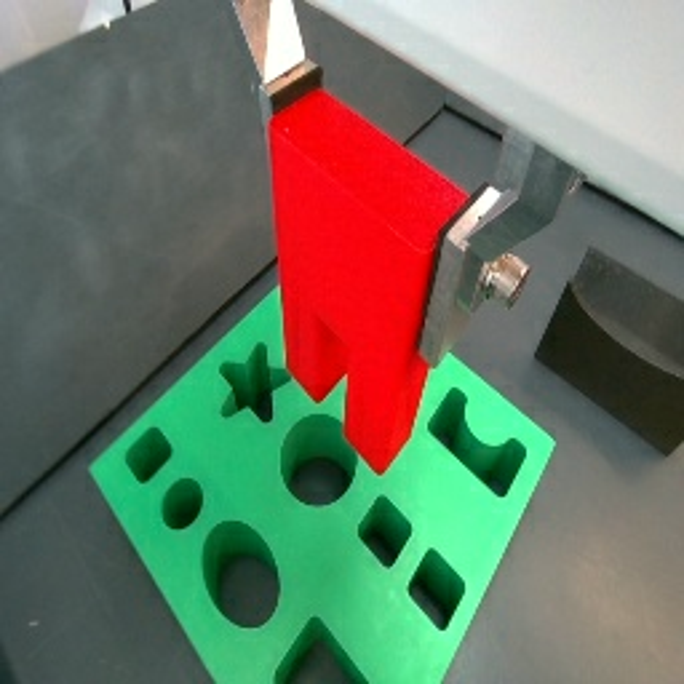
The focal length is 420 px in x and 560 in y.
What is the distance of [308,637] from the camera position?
0.252m

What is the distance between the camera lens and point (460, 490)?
0.272m

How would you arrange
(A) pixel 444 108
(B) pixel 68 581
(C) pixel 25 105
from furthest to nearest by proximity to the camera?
(A) pixel 444 108, (C) pixel 25 105, (B) pixel 68 581

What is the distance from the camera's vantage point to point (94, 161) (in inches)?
13.50

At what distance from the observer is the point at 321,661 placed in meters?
0.266

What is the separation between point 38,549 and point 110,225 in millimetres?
194

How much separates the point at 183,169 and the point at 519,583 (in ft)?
1.234

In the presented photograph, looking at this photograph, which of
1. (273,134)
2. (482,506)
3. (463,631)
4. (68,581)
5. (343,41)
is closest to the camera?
(273,134)

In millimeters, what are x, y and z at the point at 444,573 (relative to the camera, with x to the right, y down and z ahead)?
(69, 106, 258)

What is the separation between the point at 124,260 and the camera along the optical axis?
0.355 m

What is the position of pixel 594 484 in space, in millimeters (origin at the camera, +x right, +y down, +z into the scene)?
(205, 82, 325)

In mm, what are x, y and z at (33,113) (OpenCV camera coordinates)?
(-231, -133, 318)

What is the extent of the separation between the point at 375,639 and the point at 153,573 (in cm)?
13.2

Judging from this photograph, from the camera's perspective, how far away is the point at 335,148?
0.127 metres

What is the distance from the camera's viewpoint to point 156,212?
370mm

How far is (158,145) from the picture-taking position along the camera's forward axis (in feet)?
1.218

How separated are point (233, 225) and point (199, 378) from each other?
0.476 feet

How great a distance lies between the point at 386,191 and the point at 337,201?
1.4cm

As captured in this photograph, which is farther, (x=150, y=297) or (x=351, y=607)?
(x=150, y=297)

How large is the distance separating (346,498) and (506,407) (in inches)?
5.04

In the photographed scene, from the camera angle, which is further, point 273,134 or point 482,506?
point 482,506

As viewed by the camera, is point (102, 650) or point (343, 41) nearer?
point (102, 650)

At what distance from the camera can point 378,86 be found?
51.1 cm
